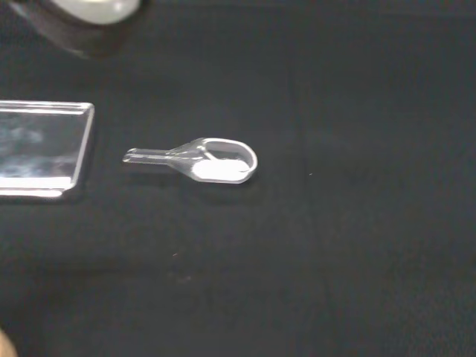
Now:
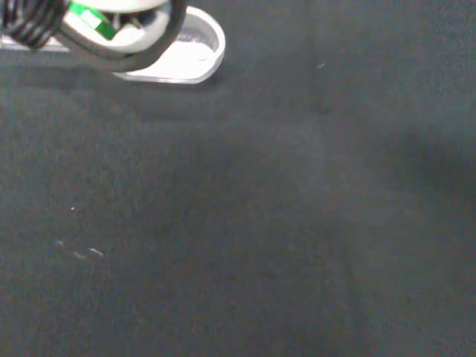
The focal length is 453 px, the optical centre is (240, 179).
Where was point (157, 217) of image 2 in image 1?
[222, 259]
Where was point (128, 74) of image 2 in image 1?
[199, 177]
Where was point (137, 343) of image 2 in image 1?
[218, 326]
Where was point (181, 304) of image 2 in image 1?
[240, 306]
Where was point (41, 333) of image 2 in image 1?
[165, 321]
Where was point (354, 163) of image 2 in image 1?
[332, 229]
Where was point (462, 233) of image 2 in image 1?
[394, 268]
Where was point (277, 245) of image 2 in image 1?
[291, 275]
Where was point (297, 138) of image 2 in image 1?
[298, 215]
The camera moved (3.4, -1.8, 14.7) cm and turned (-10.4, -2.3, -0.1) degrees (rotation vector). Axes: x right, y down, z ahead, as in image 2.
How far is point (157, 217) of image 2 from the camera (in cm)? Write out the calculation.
Same point in image 1: (222, 259)
Lens distortion: small
Without the rotation = (222, 259) rotated by (10.4, 2.3, 0.1) degrees = (240, 176)
Disparity in x = 240 - 157 = 83 px
Pixels from centre = 240 - 240 = 0 px
Depth = (focal length * move right - pixels from centre * move ahead) / disparity = (453 * 3.4 - 0 * 14.7) / 83 = (1540.2 - 0) / 83 = 1540.2 / 83 = 18.6 cm
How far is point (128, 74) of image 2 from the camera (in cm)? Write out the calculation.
Same point in image 1: (199, 177)
Lens distortion: small
Without the rotation = (199, 177) rotated by (10.4, 2.3, 0.1) degrees = (217, 94)
Disparity in x = 217 - 128 = 89 px
Pixels from centre = 217 - 240 = -23 px
Depth = (focal length * move right - pixels from centre * move ahead) / disparity = (453 * 3.4 - (-23) * 14.7) / 89 = (1540.2 - (-338.1)) / 89 = 1878.3 / 89 = 21.1 cm
